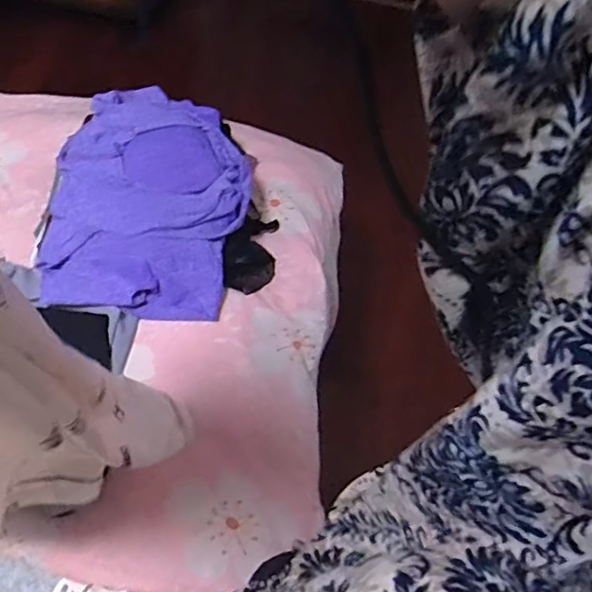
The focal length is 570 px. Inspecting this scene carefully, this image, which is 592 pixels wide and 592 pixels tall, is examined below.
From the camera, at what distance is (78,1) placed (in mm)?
2247

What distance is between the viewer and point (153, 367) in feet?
2.72

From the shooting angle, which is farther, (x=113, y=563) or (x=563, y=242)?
(x=113, y=563)

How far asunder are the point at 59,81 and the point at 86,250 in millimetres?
1943

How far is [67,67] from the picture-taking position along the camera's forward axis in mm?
2389

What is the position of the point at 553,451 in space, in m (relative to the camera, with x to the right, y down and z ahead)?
(0.112, 0.067, 0.258)

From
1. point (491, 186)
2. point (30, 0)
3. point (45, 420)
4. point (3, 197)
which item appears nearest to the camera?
point (491, 186)

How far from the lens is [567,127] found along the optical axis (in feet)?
0.65

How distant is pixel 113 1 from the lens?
213.0 cm

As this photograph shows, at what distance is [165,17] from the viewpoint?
7.045ft

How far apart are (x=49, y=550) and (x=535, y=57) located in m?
0.83

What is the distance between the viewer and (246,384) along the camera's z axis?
0.87m

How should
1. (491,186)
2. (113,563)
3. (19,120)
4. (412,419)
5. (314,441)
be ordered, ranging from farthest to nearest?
(412,419) > (19,120) > (314,441) > (113,563) > (491,186)

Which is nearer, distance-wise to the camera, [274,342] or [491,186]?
[491,186]

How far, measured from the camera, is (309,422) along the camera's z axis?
915 mm

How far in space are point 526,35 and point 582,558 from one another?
0.754 ft

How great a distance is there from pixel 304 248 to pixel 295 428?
1.012 ft

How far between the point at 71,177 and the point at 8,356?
59.1 cm

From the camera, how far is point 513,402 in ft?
0.81

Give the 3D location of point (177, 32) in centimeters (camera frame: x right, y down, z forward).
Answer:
(-46.4, -102.8, 218.5)

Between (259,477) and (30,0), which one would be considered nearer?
(259,477)

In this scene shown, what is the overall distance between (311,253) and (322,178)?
258 mm

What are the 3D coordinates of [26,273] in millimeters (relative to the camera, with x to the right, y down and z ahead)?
(-398, -33, 835)
